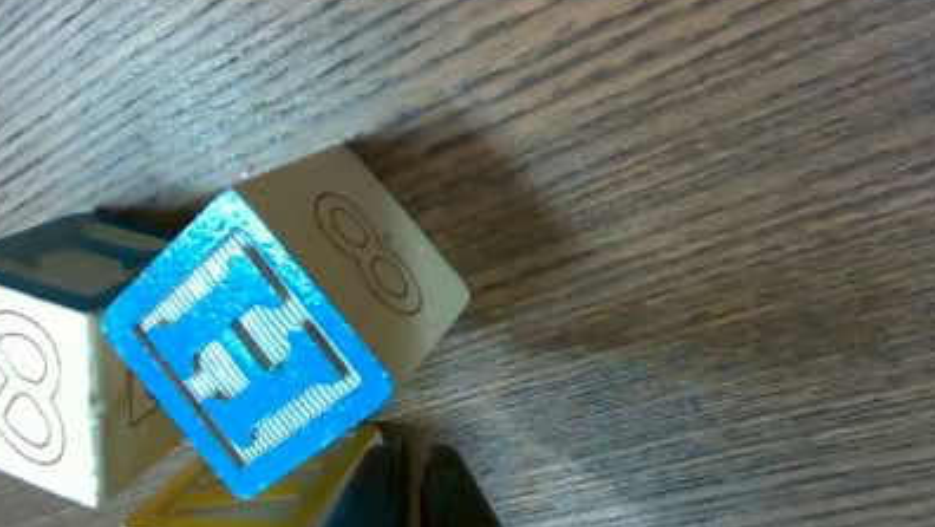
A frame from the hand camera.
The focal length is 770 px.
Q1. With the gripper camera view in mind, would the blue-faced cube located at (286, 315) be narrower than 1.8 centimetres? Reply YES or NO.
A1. NO

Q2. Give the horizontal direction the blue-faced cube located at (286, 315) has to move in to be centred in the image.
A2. right

